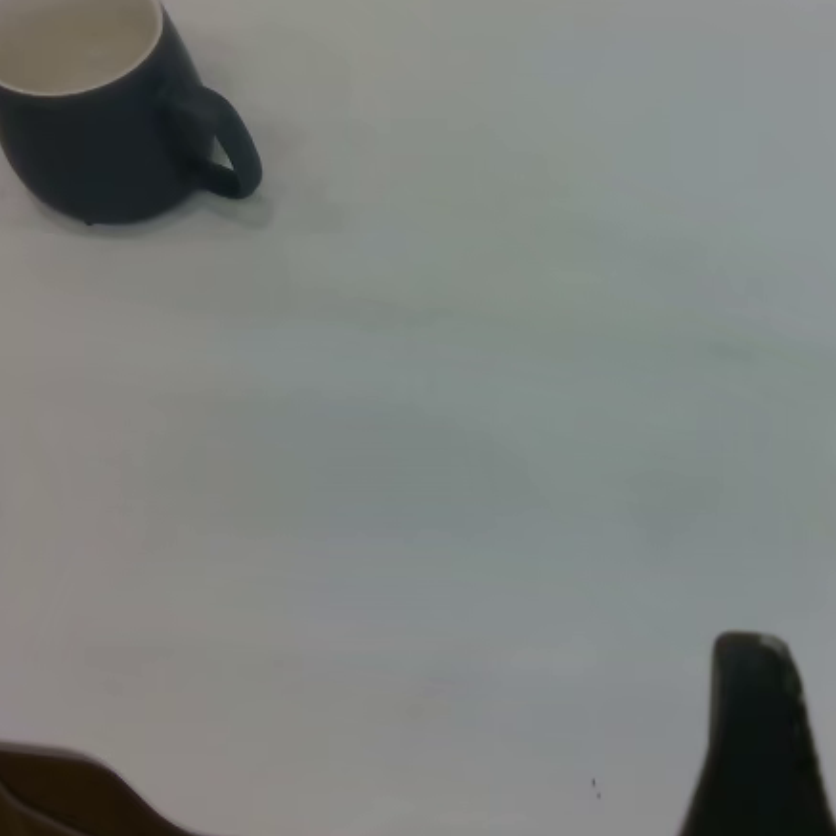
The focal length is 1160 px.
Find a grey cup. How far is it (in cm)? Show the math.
Pixel: (85, 96)
Edge pixels: (16, 170), (186, 52)
Span in pixels = √((186 − 16)² + (170 − 52)²) = 207 px
Physical span ≈ 9.5 cm
Distance from the camera = focal length × physical span / span in pixels = 1160 × 9.5 / 207 = 53.2 cm
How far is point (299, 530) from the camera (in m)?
0.493
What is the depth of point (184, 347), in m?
0.534
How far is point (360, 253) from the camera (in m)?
0.563
